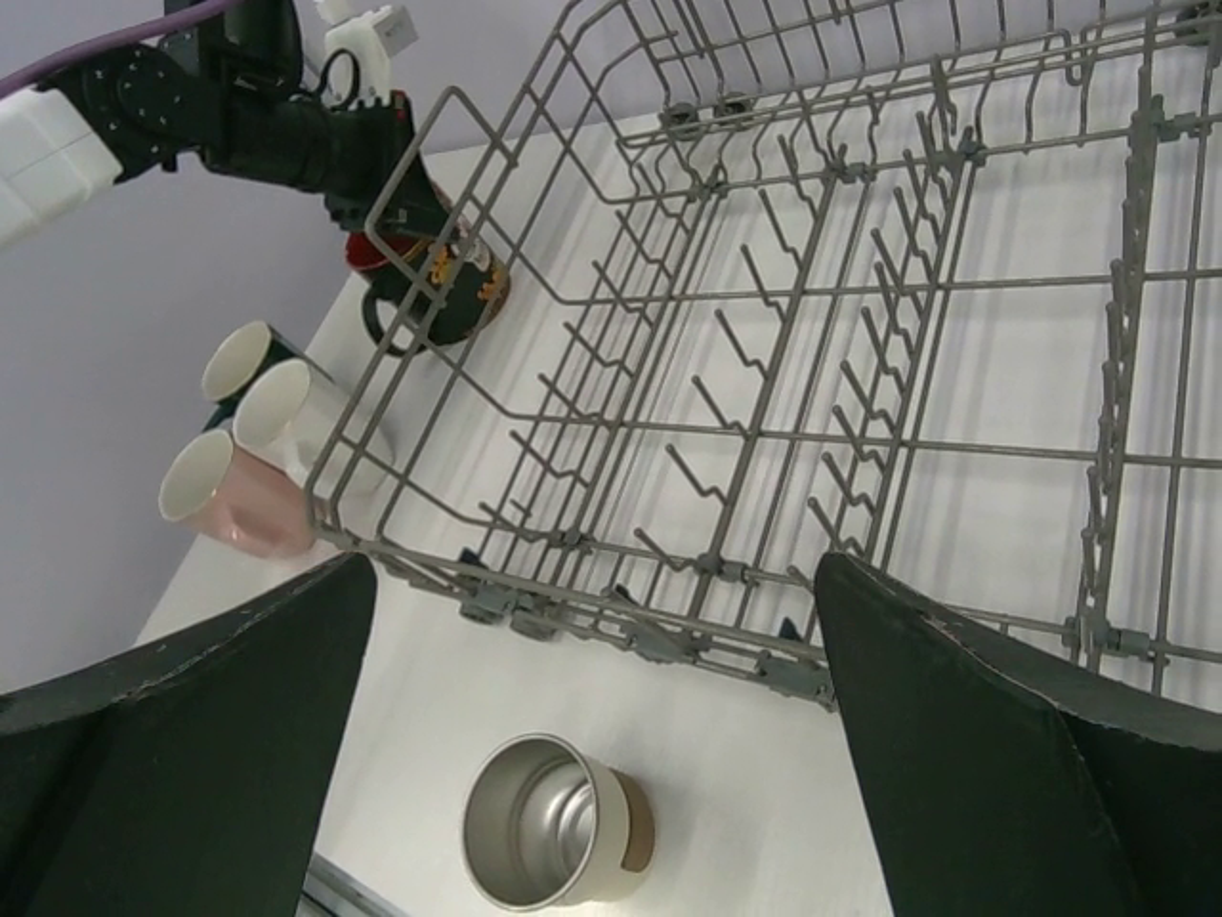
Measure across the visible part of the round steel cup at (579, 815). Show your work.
Physical span ≈ 9.7 cm
Edges: (462, 831), (649, 807)
Span in the image = sqrt((649 - 462)^2 + (831 - 807)^2) = 189 px
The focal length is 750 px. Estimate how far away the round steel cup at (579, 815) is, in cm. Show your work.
Distance = focal length * physical span / span in the image = 750 * 9.7 / 189 = 38.5 cm
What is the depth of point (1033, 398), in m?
0.412
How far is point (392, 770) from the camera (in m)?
0.503
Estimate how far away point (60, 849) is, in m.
0.064
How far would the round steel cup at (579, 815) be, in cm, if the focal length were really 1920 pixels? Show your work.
Distance = focal length * physical span / span in the image = 1920 * 9.7 / 189 = 98.5 cm
